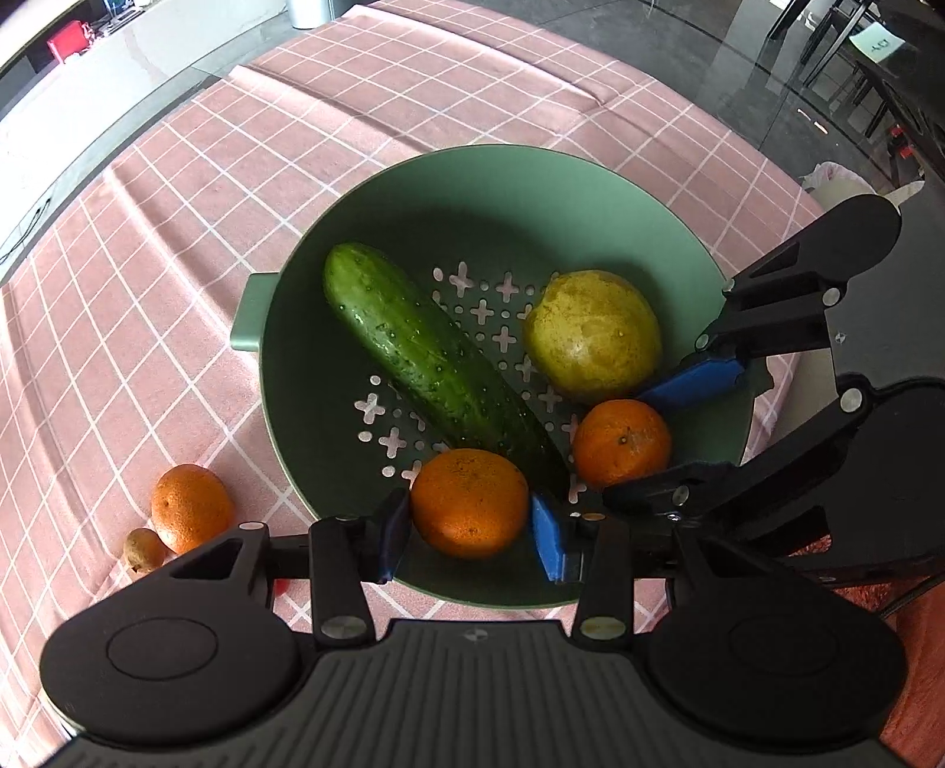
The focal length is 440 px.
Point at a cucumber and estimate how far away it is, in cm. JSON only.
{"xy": [432, 361], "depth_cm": 17.1}
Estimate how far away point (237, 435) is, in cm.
21.7
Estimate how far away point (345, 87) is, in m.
0.312
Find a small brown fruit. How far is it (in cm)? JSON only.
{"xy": [142, 550], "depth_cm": 17.5}
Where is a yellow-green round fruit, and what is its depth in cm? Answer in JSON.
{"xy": [591, 334], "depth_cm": 18.3}
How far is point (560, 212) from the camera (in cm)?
21.3
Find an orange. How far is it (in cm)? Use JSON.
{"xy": [470, 503], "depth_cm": 13.9}
